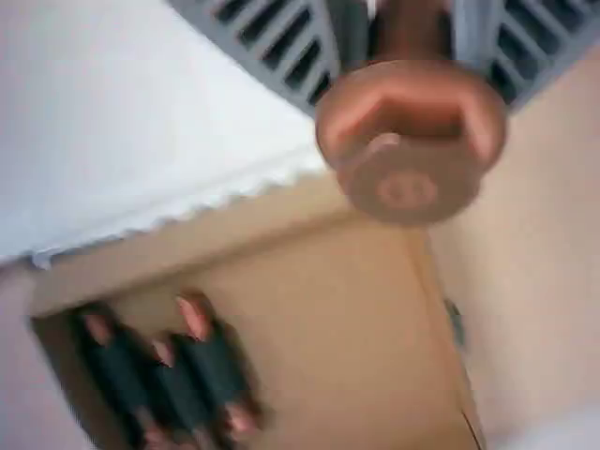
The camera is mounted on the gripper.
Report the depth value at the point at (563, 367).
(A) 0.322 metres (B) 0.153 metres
(A)
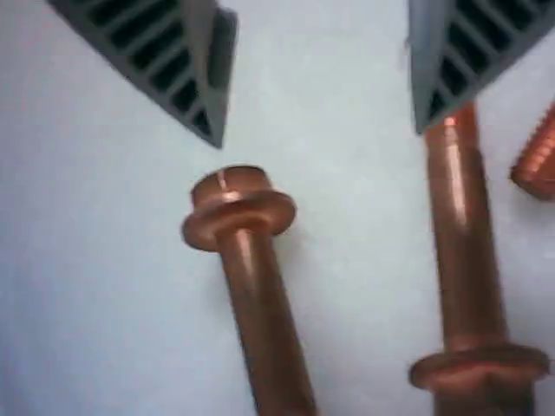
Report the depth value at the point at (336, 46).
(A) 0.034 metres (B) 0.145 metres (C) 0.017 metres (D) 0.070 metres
(B)
